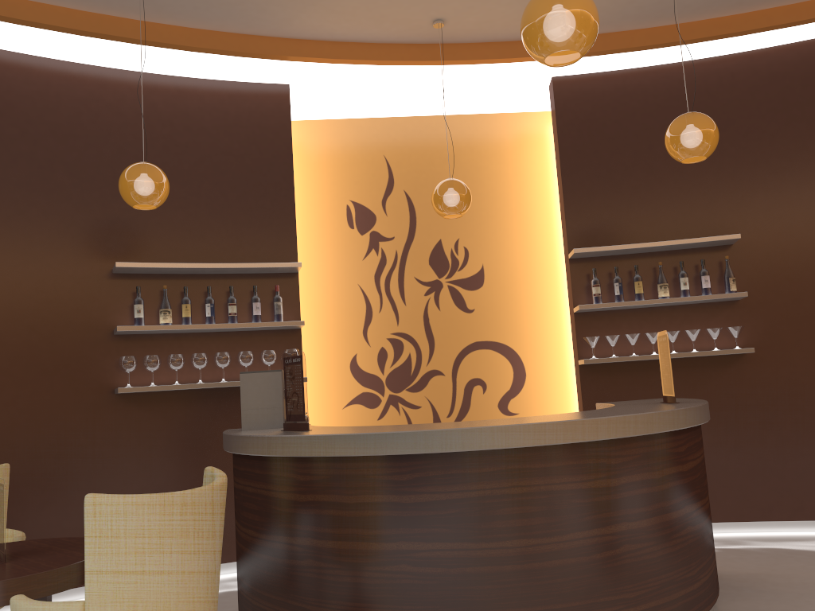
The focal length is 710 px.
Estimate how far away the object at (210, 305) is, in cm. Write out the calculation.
Opposite edges: (209, 286), (210, 323)
Physical size: about 27.9 cm
Apparent size = sqrt((210 - 209)^2 + (323 - 286)^2) = 37 px
Distance = focal length * physical size / apparent size = 710 * 27.9 / 37 = 535.4 cm
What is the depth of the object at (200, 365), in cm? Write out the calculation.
Opposite edges: (199, 353), (200, 383)
Physical size: about 22.3 cm
Apparent size = sqrt((200 - 199)^2 + (383 - 353)^2) = 30 px
Distance = focal length * physical size / apparent size = 710 * 22.3 / 30 = 527.8 cm
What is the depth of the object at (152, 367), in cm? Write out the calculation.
Opposite edges: (152, 354), (152, 386)
Physical size: about 22.3 cm
Apparent size = 386 - 354 = 32 px
Distance = focal length * physical size / apparent size = 710 * 22.3 / 32 = 494.8 cm
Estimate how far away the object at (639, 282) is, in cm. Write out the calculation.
Opposite edges: (635, 265), (639, 300)
Physical size: about 28.5 cm
Apparent size = sqrt((639 - 635)^2 + (300 - 265)^2) = 35 px
Distance = focal length * physical size / apparent size = 710 * 28.5 / 35 = 578.1 cm
